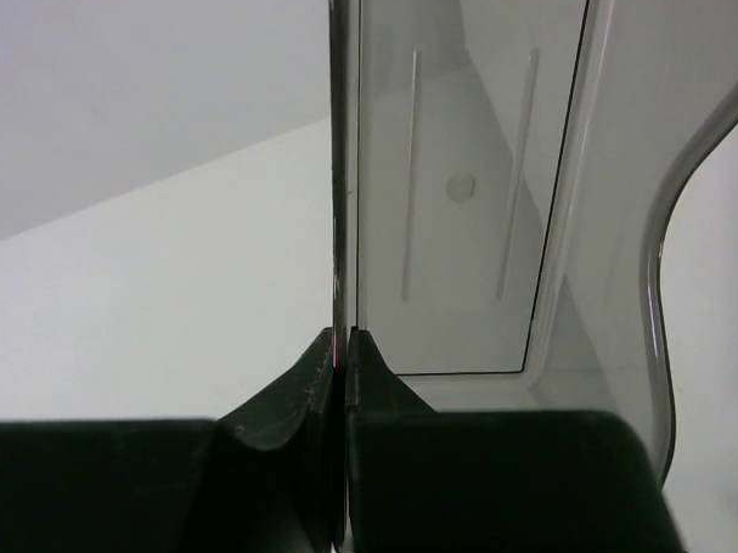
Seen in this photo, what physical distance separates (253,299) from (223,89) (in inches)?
13.66

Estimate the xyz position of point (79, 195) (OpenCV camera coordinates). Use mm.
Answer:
(-551, -155, 898)

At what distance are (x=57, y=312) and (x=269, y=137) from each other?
1.576ft

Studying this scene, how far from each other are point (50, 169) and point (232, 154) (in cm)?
31.6

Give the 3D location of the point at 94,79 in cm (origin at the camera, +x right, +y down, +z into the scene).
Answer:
(-41.4, -29.7, 71.1)

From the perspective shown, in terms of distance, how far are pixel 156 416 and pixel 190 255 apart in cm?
26.2

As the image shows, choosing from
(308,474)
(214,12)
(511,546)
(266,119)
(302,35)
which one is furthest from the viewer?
(266,119)

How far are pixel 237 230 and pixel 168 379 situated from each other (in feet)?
0.86

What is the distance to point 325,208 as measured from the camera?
2.528 feet

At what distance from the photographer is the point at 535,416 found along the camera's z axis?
0.03m

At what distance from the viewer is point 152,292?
0.78 m

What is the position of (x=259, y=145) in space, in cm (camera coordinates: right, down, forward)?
(-19.9, -23.9, 86.7)

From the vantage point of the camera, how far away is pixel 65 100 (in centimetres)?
73.0

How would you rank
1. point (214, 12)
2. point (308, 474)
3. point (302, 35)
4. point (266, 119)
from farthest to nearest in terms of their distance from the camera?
point (266, 119) > point (302, 35) > point (214, 12) > point (308, 474)

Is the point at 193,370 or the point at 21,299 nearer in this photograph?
the point at 193,370

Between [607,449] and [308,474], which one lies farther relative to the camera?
[308,474]

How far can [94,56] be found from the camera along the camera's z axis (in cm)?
68.2

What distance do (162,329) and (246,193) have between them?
267mm

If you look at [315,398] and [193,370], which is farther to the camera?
[193,370]

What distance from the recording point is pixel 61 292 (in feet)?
2.75

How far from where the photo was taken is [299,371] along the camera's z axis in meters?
0.10

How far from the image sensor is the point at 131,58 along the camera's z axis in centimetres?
69.7

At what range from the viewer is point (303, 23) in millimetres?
696
